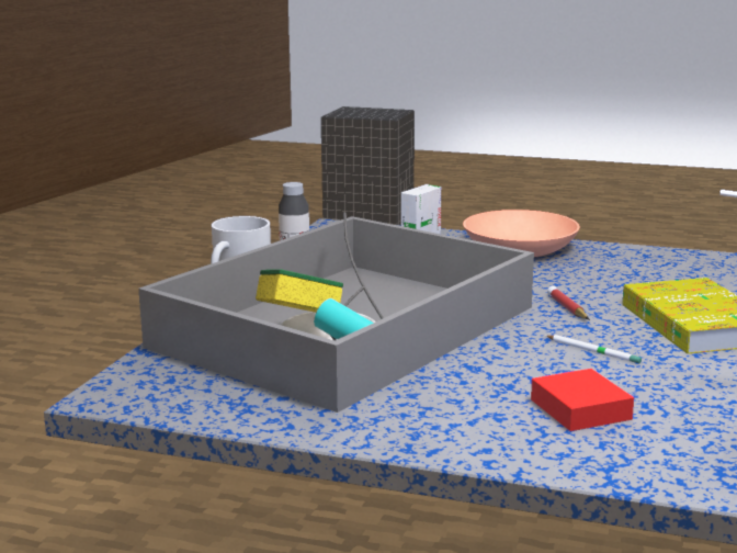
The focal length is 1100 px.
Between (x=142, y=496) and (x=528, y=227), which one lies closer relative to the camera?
(x=528, y=227)

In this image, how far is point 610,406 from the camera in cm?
110.0

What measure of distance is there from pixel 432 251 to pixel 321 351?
0.413m

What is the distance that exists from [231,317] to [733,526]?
1.825 ft

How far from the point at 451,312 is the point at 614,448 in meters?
0.290

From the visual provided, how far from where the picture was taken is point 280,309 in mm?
1427

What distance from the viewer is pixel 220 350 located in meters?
1.227

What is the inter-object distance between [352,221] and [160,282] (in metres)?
0.360

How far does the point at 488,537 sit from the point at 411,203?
888 mm

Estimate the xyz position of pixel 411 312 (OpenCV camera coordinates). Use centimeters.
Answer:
(4.8, 3.9, 121.3)

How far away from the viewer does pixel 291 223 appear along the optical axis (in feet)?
5.407

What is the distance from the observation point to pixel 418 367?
1.245 meters

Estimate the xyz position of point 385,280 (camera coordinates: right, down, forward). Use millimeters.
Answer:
(24, 5, 1539)

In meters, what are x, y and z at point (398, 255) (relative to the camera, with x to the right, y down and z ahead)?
(0.042, -0.030, 1.542)

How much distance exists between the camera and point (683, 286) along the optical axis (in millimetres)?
1423

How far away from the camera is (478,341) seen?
1.324 m

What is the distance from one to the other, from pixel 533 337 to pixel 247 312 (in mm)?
368

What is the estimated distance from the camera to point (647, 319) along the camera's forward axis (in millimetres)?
1374

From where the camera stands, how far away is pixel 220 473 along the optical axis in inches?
99.85
